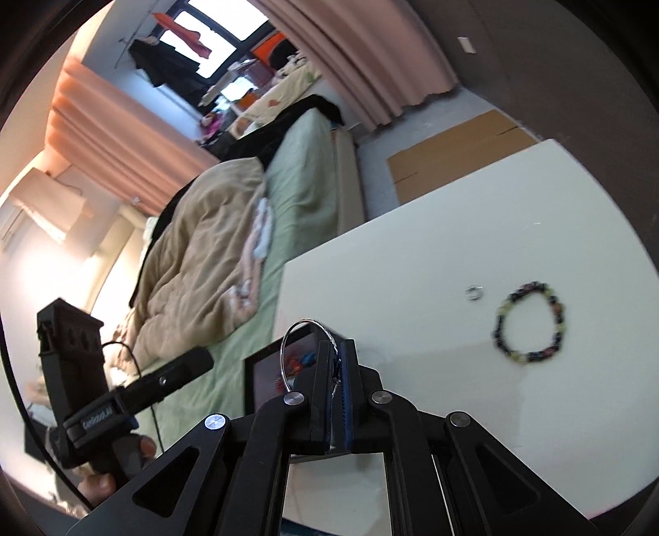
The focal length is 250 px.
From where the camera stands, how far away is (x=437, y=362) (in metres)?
0.191

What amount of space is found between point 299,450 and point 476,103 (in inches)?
62.54

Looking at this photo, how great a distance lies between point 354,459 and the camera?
187mm

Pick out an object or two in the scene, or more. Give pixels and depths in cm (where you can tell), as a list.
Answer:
- box (264, 384): 25.2 cm
- small ring (474, 293)
- thin silver hoop bangle (299, 338)
- beaded bracelet (531, 324)

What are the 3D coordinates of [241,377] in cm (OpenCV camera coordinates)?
(-14.1, 14.3, 35.2)

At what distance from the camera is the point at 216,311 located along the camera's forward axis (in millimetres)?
417

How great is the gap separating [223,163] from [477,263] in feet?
2.435

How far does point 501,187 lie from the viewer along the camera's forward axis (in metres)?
0.218

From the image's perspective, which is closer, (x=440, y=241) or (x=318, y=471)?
(x=318, y=471)

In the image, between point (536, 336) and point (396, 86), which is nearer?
point (536, 336)

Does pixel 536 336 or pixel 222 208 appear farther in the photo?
pixel 222 208

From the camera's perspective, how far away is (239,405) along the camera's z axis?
1.053ft

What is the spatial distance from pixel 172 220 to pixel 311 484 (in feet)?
2.649

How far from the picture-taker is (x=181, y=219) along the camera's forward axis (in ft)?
2.116

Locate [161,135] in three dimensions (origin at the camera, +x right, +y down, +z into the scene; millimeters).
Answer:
(-1258, -1080, 1306)

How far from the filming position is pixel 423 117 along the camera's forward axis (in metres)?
1.211

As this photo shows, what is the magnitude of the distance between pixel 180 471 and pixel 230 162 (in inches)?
31.62

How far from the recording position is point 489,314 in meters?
0.179
